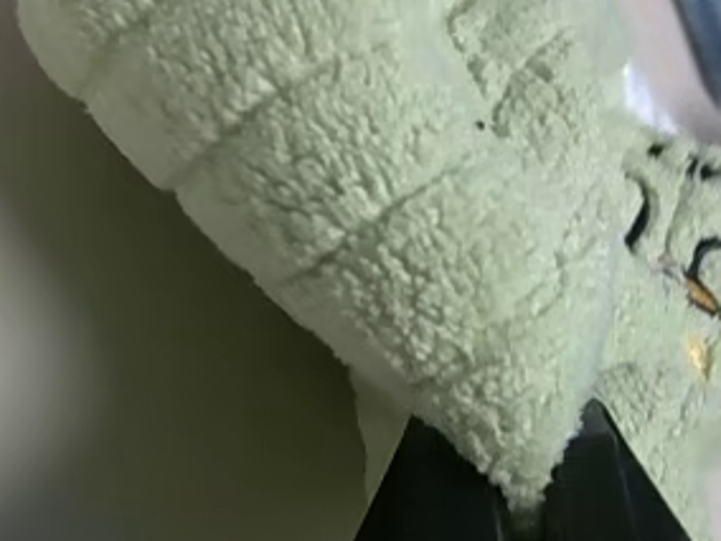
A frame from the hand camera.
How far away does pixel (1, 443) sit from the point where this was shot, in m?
0.121 m
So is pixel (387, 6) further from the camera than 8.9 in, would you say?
no
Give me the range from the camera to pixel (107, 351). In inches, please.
5.4 in
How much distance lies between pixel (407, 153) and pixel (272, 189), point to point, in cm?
1.3 cm
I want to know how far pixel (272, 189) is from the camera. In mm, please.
95 mm
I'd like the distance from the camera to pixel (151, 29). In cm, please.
9.4 cm
